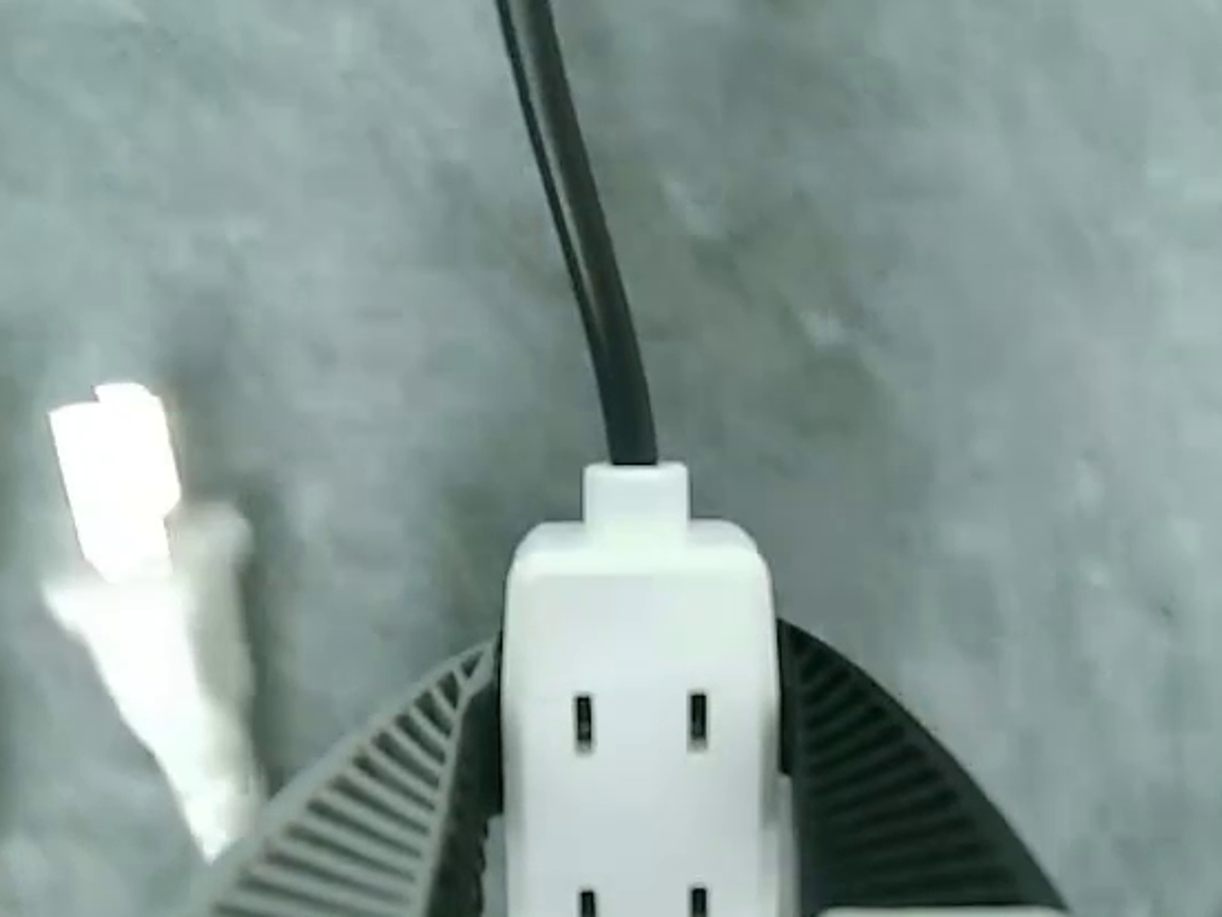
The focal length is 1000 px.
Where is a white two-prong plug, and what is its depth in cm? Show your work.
Location: (638, 627)
Endpoints: (503, 726), (777, 723)
Size in pixels = √((777 − 503)² + (726 − 723)²) = 274 px
Actual size ≈ 2.6 cm
Depth = focal length × actual size ÷ size in pixels = 1000 × 2.6 ÷ 274 = 9.5 cm
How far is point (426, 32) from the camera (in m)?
0.094
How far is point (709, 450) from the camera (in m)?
0.107
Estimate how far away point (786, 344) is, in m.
0.104
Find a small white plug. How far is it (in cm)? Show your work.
Location: (156, 614)
Endpoints: (93, 660), (239, 568)
Size in pixels = √((239 − 93)² + (660 − 568)²) = 173 px
Actual size ≈ 1.7 cm
Depth = focal length × actual size ÷ size in pixels = 1000 × 1.7 ÷ 173 = 9.8 cm
